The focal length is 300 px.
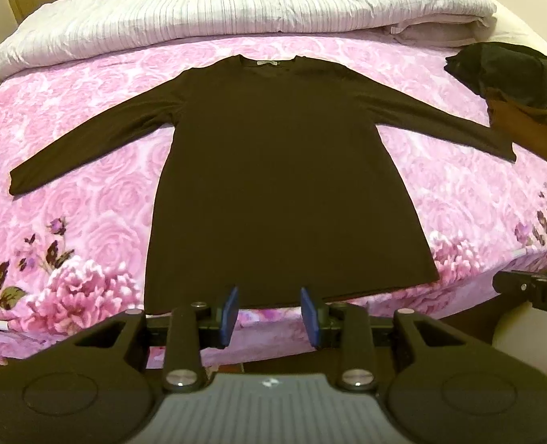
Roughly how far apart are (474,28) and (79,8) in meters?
1.524

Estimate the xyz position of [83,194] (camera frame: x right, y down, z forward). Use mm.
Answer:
(-384, -56, 513)

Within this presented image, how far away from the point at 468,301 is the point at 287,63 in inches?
30.17

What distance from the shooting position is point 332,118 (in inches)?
24.73

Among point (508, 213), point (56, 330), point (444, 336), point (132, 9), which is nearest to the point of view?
point (444, 336)

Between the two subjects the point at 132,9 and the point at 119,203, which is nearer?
the point at 119,203

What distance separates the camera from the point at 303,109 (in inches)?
25.08

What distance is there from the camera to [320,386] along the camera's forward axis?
0.059 metres

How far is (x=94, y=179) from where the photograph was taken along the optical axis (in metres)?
0.532

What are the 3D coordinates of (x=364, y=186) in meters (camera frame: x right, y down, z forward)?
(0.171, -0.067, 0.540)

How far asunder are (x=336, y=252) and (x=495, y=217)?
1.285 ft

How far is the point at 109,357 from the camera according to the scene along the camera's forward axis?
2.45 inches

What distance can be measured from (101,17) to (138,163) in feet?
2.220

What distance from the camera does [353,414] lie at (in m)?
0.049

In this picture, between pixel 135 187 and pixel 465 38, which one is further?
pixel 465 38

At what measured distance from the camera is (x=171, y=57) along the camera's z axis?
0.739 metres

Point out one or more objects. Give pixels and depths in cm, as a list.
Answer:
- white ribbed duvet (235, 7): 73.2 cm
- pink rose-printed bedspread (87, 188): 52.1 cm

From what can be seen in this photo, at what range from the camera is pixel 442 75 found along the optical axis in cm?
78.3
